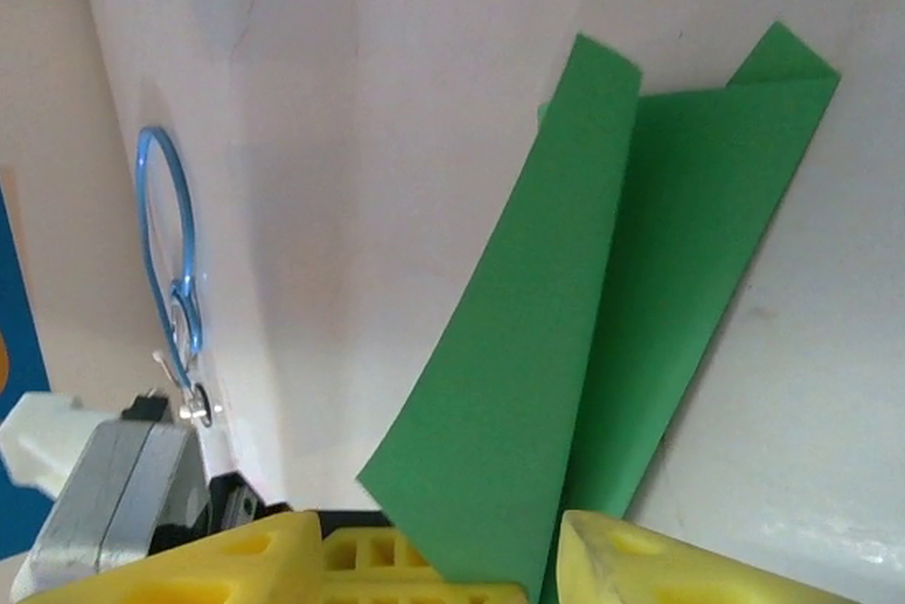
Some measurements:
the green sheet seen at (x=546, y=395) horizontal offset from tool tip (millimetres) = right: 25
lens-to-green sheet seen at (x=546, y=395) distance (millimetres) = 150
hand lateral shift for the green paper seen at (x=465, y=469) (millimetres) = right: 6
the green paper seen at (x=465, y=469) forward offset from the jaw tips along the approach axis (millimetres) = 56
